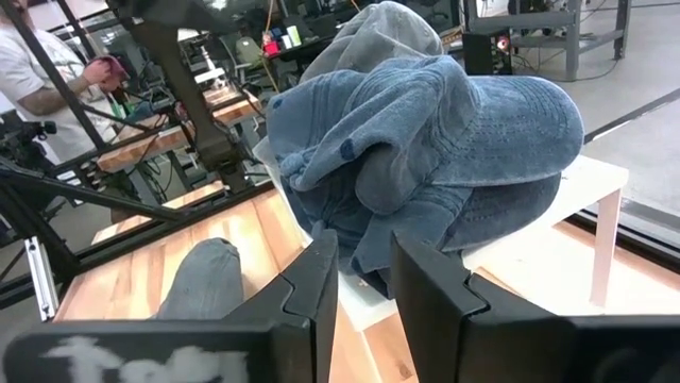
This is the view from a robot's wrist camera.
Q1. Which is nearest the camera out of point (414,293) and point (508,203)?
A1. point (414,293)

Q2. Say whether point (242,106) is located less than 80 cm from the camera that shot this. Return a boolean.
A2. false

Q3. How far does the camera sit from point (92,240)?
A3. 77.1 cm

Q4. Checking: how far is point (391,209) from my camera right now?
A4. 16.2 cm

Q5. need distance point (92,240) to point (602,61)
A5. 403.8 cm

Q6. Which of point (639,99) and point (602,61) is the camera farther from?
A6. point (602,61)

